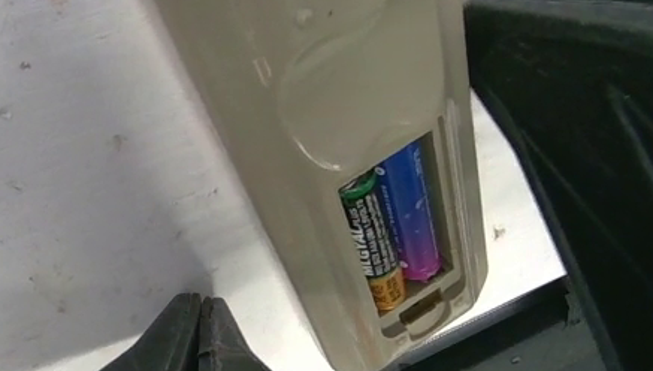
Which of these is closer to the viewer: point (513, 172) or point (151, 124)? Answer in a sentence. Point (151, 124) is closer.
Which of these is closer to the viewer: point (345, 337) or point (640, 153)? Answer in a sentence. Point (640, 153) is closer.
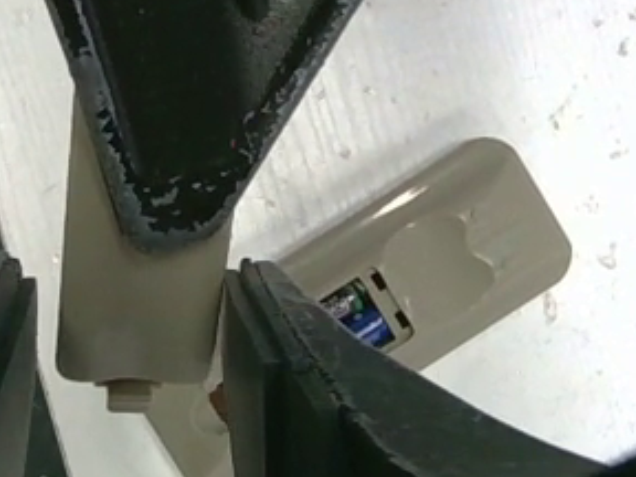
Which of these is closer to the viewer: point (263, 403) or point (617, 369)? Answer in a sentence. Point (263, 403) is closer.
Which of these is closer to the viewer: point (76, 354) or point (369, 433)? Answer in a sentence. Point (369, 433) is closer.
